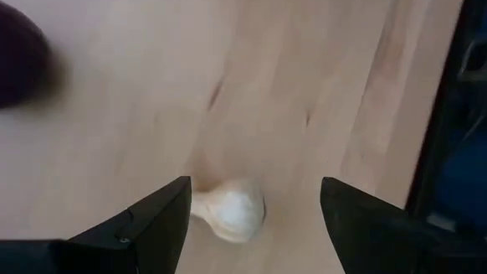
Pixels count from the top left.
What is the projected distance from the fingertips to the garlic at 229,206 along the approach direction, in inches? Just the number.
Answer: 2.8
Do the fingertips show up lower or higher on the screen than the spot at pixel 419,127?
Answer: lower
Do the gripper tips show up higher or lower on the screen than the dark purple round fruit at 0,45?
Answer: lower
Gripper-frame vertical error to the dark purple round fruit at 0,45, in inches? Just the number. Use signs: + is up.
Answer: 2.2
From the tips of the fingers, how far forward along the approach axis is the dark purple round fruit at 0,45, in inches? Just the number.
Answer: 2.1
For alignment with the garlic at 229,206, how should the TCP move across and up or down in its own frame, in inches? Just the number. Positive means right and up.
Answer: [-0.2, -2.1]
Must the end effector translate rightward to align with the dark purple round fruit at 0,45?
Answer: no
